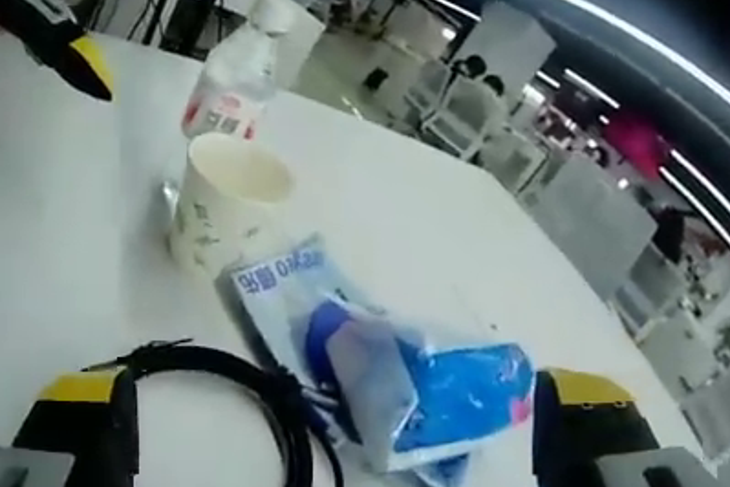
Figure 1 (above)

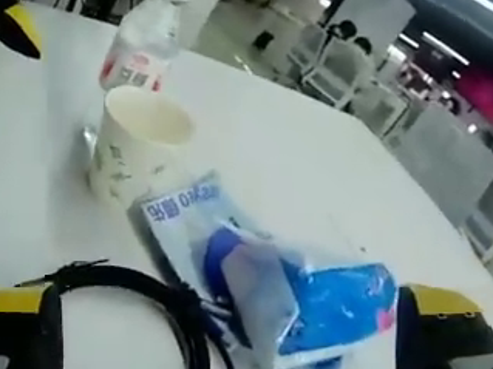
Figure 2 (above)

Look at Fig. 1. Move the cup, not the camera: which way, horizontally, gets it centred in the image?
Right.
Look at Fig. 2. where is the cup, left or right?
Left.
